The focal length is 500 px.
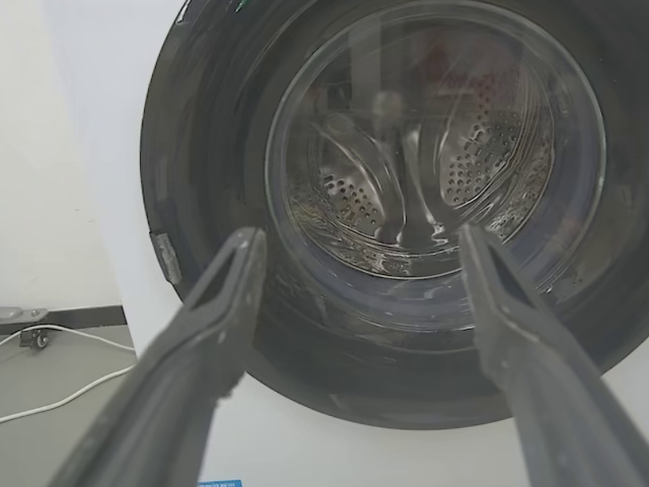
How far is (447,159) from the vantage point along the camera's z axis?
0.483m

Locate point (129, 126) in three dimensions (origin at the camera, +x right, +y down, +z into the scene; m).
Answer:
(-0.161, -0.098, 0.424)

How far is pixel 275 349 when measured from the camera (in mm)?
479

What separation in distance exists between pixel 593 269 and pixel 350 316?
238mm

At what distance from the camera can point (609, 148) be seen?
0.406 metres

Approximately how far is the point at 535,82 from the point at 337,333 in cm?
30.0

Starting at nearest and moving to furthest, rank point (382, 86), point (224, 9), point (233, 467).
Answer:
point (224, 9), point (382, 86), point (233, 467)

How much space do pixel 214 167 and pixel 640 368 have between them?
0.488 metres

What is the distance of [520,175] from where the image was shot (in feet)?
1.585

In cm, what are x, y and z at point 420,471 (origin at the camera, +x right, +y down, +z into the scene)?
(11.1, 26.4, 58.5)

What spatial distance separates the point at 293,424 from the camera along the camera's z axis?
0.557 m

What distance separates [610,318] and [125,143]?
1.520ft

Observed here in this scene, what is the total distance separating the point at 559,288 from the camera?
0.469 metres

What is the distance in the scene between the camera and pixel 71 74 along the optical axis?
409 millimetres

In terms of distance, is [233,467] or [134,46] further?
[233,467]

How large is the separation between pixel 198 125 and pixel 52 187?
81.1 cm

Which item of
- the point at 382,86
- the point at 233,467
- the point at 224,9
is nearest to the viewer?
the point at 224,9

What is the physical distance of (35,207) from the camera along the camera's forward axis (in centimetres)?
109.2

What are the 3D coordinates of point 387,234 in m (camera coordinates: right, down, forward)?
(0.066, -0.009, 0.519)

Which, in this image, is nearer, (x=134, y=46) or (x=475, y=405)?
(x=134, y=46)

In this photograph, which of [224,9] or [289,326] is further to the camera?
[289,326]

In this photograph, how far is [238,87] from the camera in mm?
396

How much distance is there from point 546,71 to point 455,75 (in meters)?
0.080
